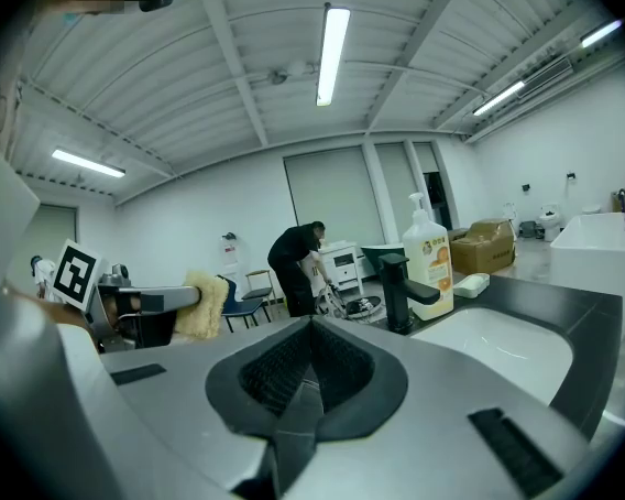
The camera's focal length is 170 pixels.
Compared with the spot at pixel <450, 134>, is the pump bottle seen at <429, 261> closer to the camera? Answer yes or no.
yes
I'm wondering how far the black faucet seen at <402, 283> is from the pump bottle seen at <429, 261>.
0.3 feet
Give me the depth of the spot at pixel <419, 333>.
1.1 feet
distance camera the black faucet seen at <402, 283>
1.1 feet
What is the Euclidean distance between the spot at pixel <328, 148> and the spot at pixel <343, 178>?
2.2 feet
